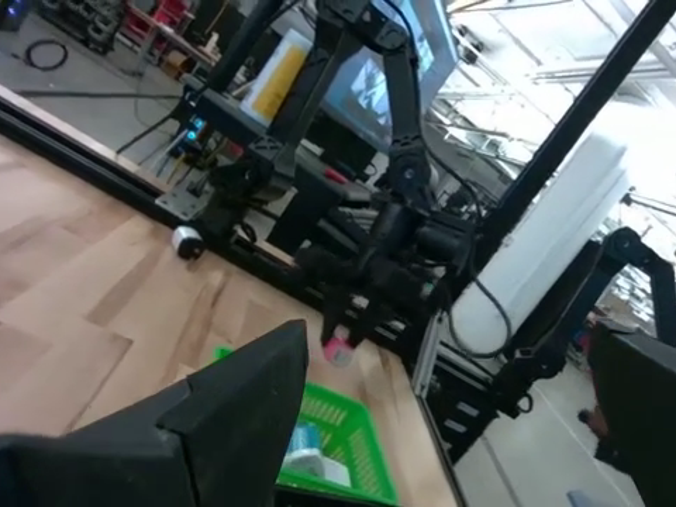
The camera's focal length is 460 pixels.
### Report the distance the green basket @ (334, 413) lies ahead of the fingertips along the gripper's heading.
It's 24.3 centimetres.

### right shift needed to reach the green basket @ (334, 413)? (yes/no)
No

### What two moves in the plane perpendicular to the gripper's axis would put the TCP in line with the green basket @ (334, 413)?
Go 7.8 centimetres left and 21.8 centimetres down.

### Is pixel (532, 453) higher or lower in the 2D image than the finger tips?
Pixel (532, 453) is lower in the 2D image.

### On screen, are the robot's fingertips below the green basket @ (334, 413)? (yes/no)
No.

